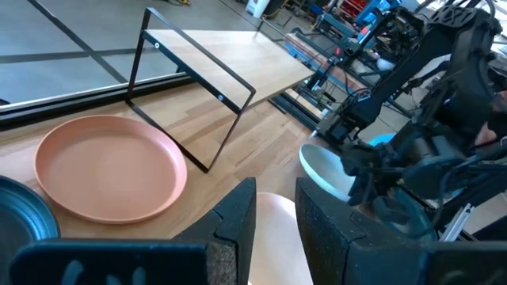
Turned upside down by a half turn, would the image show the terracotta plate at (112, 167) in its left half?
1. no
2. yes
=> 1
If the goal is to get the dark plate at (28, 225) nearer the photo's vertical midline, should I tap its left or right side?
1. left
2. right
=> 1
